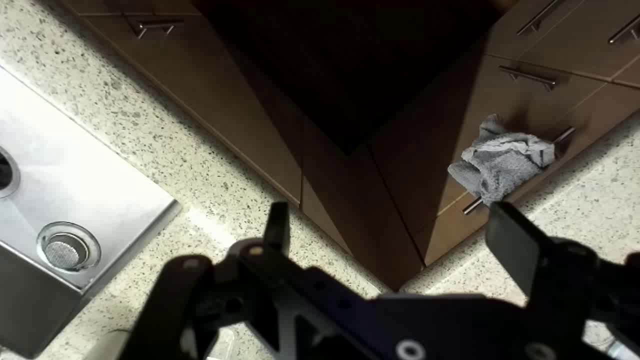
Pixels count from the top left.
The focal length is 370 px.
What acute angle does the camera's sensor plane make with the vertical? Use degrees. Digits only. 66
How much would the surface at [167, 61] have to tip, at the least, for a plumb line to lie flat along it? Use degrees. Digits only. 2
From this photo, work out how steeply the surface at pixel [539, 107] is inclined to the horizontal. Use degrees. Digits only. 86
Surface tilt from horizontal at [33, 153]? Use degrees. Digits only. 1
